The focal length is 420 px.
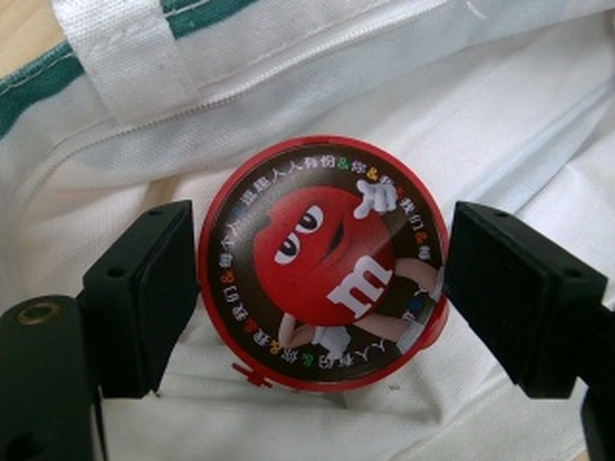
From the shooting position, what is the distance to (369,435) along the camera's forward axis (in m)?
0.142

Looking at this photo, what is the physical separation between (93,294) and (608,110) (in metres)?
0.220

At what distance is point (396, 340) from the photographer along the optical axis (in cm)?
10.3

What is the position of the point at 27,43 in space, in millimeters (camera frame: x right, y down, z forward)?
(-122, -82, 177)

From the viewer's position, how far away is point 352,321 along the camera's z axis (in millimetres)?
101

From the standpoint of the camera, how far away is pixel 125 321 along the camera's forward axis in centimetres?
6.7

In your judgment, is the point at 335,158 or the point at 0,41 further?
the point at 0,41

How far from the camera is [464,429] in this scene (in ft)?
0.514

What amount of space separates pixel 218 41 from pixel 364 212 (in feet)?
0.198

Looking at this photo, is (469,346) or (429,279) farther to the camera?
(469,346)

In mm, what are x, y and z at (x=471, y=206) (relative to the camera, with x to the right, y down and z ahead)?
(37, -5, 96)

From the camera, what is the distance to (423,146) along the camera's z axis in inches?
7.30

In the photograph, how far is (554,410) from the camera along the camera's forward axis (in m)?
0.161

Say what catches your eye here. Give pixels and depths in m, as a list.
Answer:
- red lid [323, 260]: 0.102 m

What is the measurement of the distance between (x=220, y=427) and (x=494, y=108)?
6.83 inches

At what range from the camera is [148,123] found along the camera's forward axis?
0.399 feet

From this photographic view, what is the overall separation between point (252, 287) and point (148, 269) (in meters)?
0.032

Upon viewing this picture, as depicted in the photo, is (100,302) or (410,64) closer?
(100,302)
